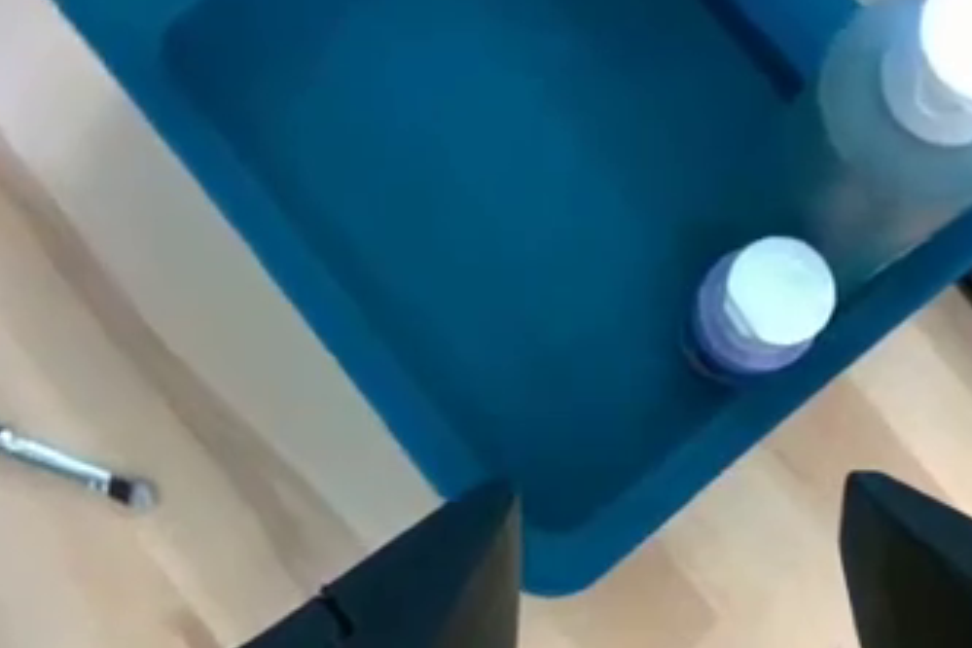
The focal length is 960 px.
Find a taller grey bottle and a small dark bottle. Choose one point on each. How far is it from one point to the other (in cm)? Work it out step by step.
Taller grey bottle: pixel (926, 121), depth ≈ 18.7 cm
Small dark bottle: pixel (751, 307), depth ≈ 23.2 cm
Offset in the image plane ≈ 4.4 cm
Depth offset = 23.2 - 18.7 = 4.5 cm
Straight-line distance = sqrt(offset in the image plane^2 + depth offset^2) = sqrt(4.4^2 + 4.5^2) = 6.3 cm
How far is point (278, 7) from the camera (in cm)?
34.0
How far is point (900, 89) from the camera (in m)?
0.187
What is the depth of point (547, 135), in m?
0.339
